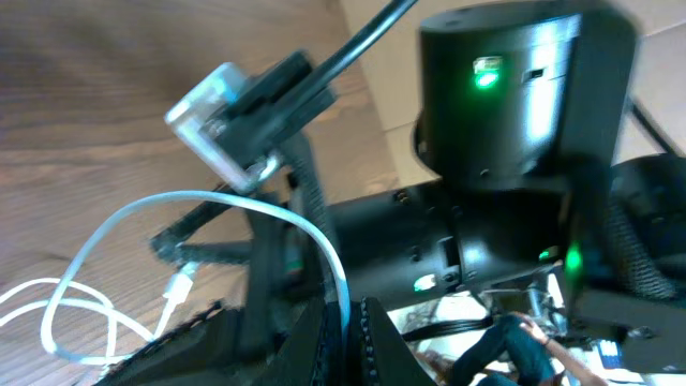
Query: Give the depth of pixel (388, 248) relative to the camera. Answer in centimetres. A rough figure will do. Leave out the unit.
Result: 15
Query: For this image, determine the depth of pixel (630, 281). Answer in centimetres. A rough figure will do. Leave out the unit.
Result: 12
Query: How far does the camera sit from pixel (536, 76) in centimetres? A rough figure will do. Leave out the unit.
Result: 11
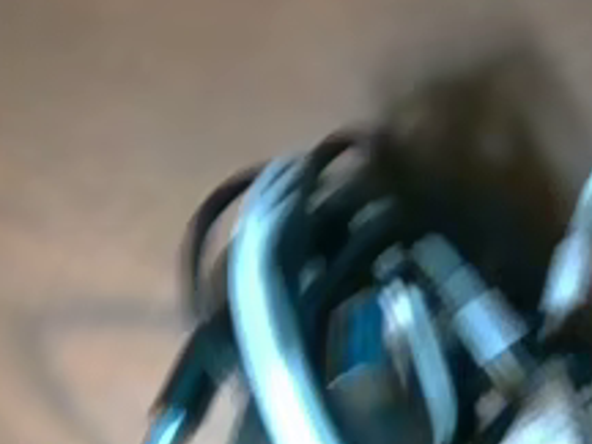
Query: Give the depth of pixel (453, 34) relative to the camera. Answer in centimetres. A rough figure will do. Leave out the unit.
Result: 22
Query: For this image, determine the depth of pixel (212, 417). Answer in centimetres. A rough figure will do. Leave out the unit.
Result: 27
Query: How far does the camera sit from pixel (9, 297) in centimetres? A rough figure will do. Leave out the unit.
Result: 30
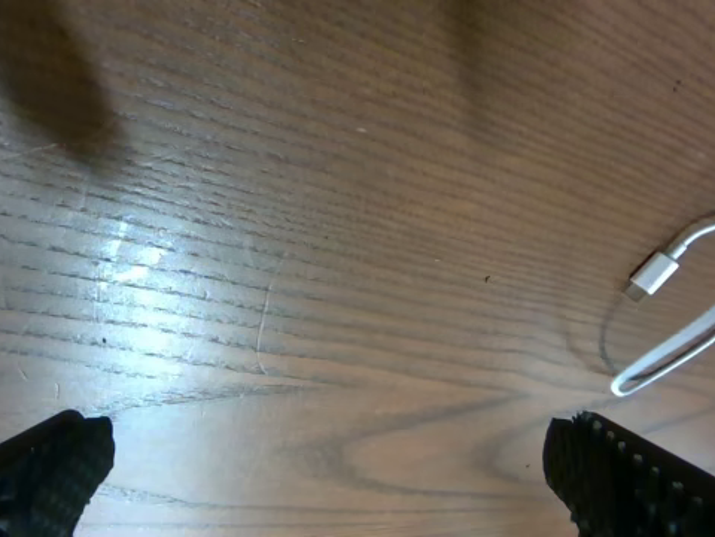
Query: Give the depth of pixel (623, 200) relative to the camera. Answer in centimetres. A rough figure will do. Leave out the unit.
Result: 20
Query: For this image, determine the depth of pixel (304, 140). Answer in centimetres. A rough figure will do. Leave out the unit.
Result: 14
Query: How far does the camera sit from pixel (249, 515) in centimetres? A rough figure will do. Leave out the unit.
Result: 22
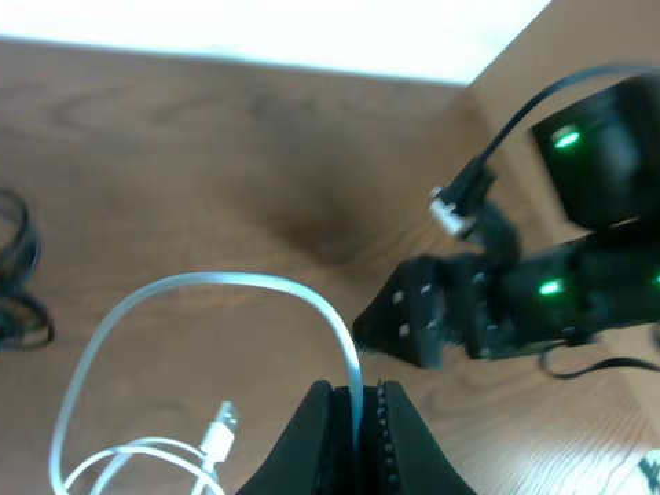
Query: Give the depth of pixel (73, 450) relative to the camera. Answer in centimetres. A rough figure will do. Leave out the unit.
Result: 38
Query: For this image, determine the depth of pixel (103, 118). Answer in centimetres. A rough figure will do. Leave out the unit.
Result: 52
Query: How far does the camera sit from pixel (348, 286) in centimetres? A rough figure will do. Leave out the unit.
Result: 58
